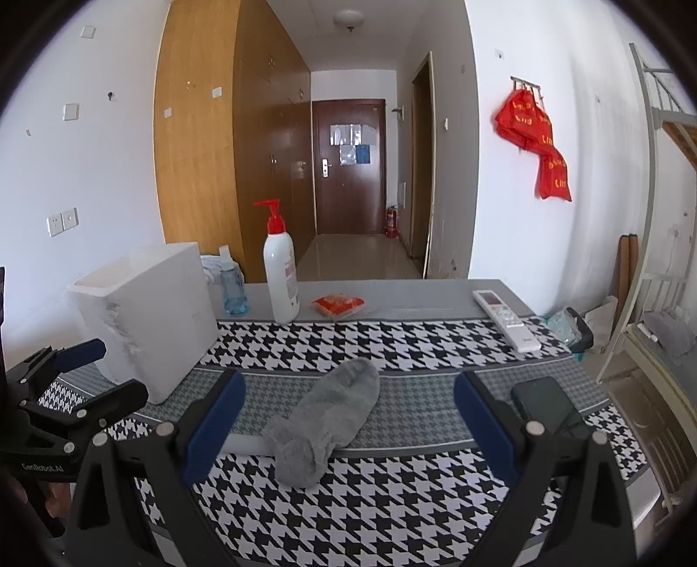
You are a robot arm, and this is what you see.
Question: How far into the scene is pixel (284, 485), counting from the camera?
Answer: Close to 7.6 in.

Question: Can you tell how far the white foam box at (148, 323) is from the camera?
Answer: Roughly 9.7 in.

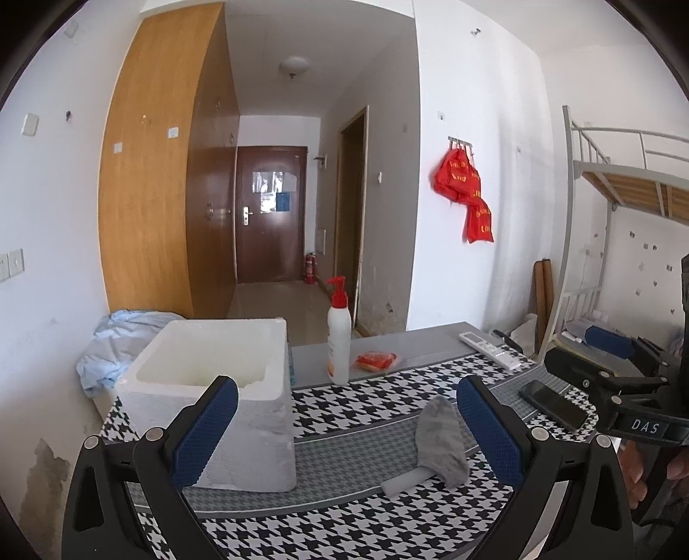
Question: How far into the scene is pixel (561, 357), counting from the camera?
Answer: Close to 5.0 in.

Question: Can you tell how far the sock at (439, 443) is from the camera?
Answer: Roughly 12.9 in.

